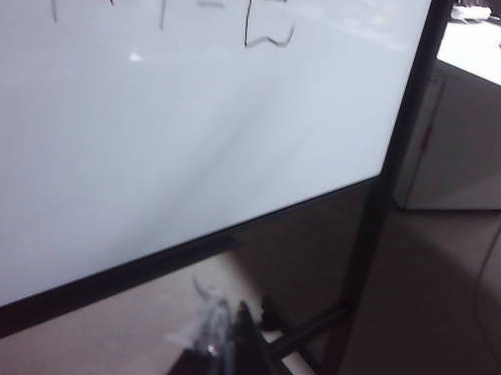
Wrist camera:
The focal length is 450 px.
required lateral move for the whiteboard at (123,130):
left
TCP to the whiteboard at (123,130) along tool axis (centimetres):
33.0
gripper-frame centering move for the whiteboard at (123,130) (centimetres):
left 14.4 / down 13.0
